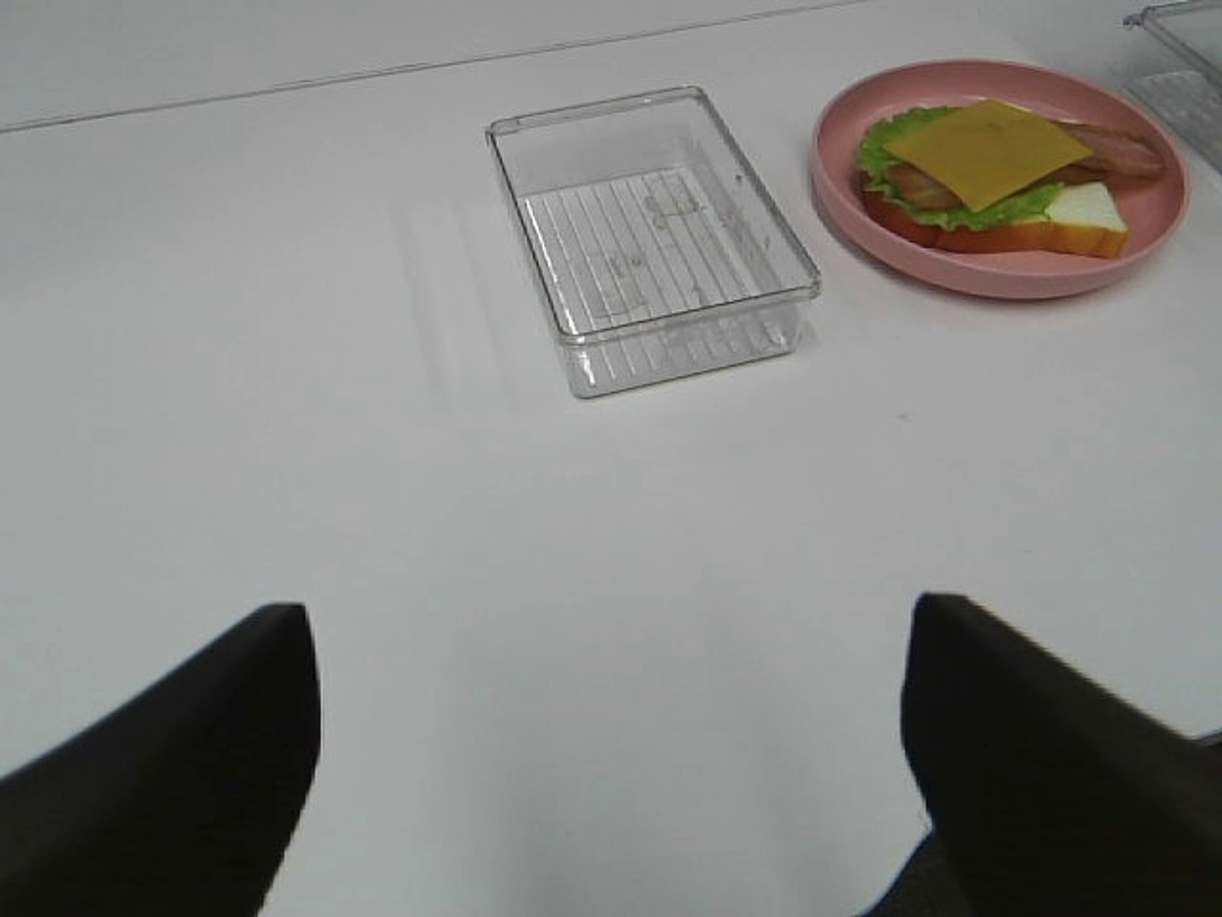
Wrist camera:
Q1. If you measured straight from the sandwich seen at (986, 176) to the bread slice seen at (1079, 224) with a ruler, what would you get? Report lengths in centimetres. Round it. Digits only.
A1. 6

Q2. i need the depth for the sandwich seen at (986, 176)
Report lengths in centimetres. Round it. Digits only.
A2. 52

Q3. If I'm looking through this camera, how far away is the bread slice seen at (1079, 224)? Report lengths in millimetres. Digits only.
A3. 516

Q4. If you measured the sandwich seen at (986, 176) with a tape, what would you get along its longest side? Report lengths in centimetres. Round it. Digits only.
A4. 15

